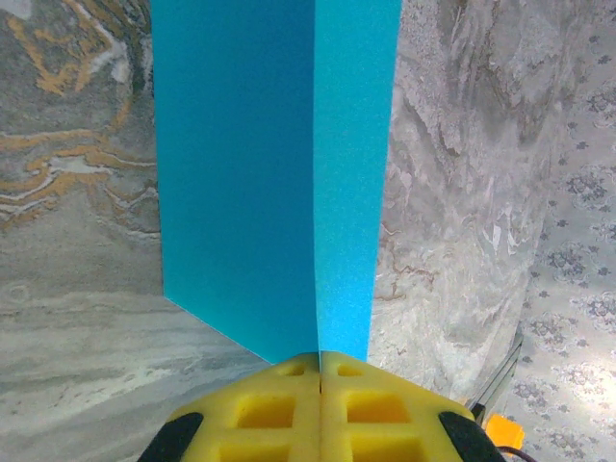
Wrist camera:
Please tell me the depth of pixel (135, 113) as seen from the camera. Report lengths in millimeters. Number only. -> 82
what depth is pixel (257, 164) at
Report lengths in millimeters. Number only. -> 75
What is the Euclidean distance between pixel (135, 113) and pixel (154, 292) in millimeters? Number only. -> 44
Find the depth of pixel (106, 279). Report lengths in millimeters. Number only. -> 86
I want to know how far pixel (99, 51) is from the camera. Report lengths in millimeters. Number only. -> 75
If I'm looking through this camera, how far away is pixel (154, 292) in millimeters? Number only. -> 96
